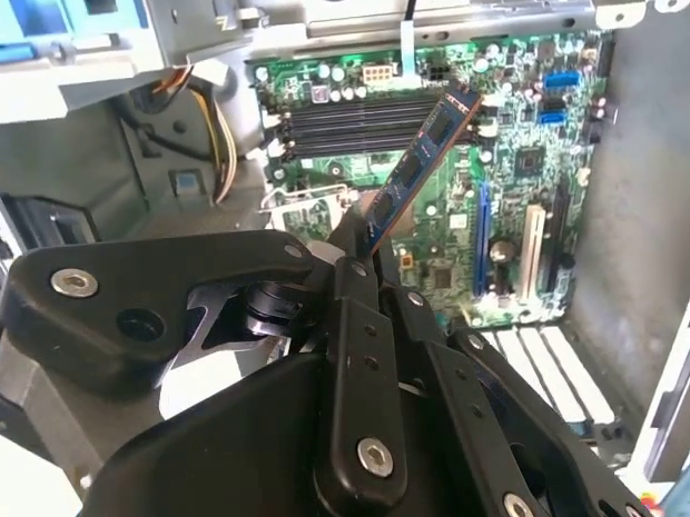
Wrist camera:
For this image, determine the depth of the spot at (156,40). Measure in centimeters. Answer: Maybe 16.2 centimeters.
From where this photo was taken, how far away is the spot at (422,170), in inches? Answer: Close to 5.3 inches.
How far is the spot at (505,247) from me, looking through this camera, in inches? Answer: The spot at (505,247) sits about 14.2 inches away.
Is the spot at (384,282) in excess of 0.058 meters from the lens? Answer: yep
